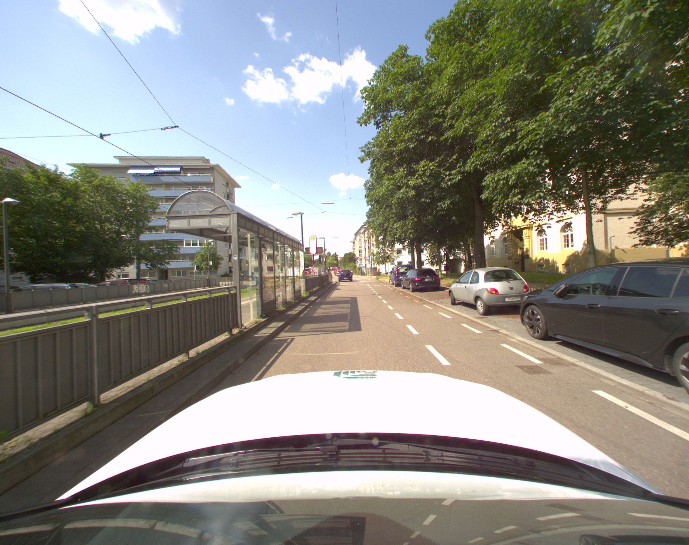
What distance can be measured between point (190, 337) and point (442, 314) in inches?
287

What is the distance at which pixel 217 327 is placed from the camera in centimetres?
503

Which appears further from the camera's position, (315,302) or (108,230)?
(108,230)

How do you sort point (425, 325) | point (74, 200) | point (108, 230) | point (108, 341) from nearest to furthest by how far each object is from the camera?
point (108, 341)
point (425, 325)
point (74, 200)
point (108, 230)

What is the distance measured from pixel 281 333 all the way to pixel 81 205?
30212mm

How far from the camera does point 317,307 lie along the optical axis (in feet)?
36.5

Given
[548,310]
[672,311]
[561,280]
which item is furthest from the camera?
[548,310]

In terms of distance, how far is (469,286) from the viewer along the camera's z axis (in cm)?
895

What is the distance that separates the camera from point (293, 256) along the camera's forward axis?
11630mm

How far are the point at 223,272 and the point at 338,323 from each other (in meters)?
55.2

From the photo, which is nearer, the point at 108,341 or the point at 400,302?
the point at 108,341

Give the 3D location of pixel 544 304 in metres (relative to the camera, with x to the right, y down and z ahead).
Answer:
(3.89, 0.61, 5.15)

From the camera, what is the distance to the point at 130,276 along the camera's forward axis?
173 feet

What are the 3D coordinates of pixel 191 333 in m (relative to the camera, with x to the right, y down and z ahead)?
(-2.35, 0.93, 4.25)

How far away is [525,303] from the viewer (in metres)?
5.82

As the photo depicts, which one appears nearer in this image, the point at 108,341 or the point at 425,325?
the point at 108,341

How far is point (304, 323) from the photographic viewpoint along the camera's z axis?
7883 mm

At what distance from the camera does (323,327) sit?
7.27 meters

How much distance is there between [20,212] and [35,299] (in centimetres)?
1611

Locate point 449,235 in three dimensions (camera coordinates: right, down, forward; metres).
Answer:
(9.74, -3.40, 24.50)

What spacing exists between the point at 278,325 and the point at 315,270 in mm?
13354

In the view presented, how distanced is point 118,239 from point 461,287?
34962mm

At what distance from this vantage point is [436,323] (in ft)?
24.3
